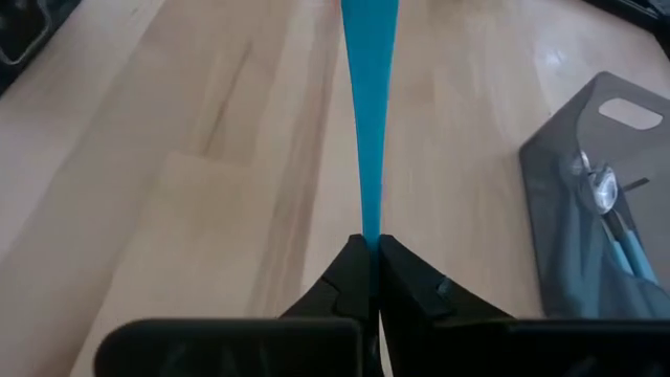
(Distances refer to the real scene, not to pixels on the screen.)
Point (24,337) lies at a distance from point (97,259) of about 3.9 cm.
The distance from the camera to point (296,245) is 20.1 cm.
The estimated depth of point (97,259) from the camera is 16.6 cm.
Given point (441,286) and point (475,87), the farther one from the lens is point (475,87).
The distance between the lens and point (24,337) is 14.4 cm.
The distance between the camera and point (321,157) comes out to 23.6 cm.
